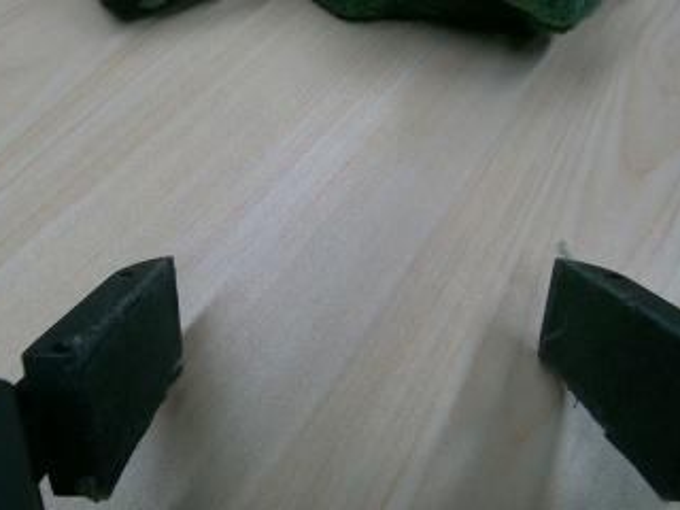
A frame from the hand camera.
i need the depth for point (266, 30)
15.4 cm
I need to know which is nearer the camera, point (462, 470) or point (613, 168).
Point (462, 470)
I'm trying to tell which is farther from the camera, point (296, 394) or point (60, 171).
Point (60, 171)
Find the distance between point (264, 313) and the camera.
10.8 cm
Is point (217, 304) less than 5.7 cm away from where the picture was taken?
No
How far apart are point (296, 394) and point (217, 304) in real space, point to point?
2.8 cm
